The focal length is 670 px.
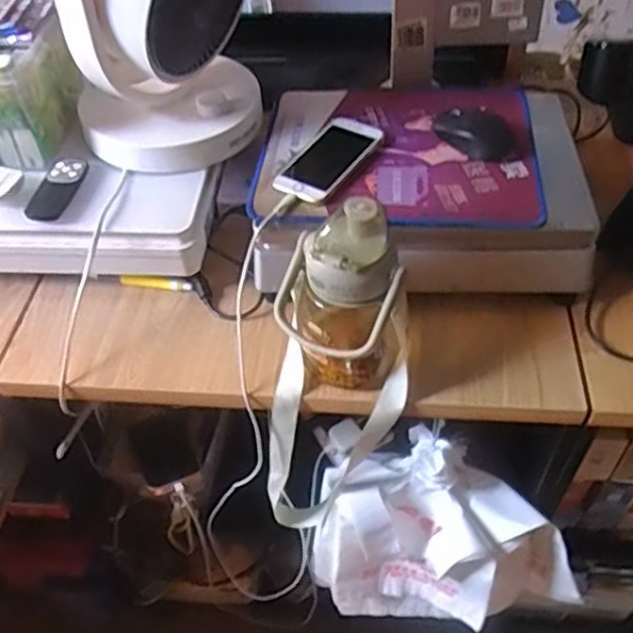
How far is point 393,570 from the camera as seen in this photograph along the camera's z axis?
0.904 metres

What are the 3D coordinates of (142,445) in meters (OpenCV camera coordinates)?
(-0.250, 0.185, 0.961)

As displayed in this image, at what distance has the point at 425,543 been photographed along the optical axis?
843 millimetres

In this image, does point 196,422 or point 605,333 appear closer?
point 605,333

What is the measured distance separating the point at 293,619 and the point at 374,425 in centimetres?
63.9

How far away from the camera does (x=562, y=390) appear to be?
656 millimetres

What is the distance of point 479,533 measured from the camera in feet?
2.553

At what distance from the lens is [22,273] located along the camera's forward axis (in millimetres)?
789

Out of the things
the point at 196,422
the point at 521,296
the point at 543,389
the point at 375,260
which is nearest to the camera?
the point at 375,260

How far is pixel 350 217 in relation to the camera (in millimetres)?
579

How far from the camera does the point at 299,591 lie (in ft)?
3.428

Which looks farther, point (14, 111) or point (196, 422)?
point (196, 422)

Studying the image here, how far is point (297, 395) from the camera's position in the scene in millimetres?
670

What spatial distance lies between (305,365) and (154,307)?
207 mm

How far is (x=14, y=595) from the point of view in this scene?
1.240 m

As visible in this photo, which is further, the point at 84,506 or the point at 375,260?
the point at 84,506

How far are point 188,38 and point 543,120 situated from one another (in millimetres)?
418

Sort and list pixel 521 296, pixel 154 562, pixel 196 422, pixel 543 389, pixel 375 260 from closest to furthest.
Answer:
pixel 375 260 < pixel 543 389 < pixel 521 296 < pixel 196 422 < pixel 154 562

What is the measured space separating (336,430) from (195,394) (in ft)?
1.168

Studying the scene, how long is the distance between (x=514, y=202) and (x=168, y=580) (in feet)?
2.837

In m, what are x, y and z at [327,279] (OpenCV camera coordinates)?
(0.009, -0.032, 0.570)

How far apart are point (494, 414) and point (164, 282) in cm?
38.6

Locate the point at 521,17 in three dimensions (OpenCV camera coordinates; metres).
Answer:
(0.250, -0.364, 0.813)
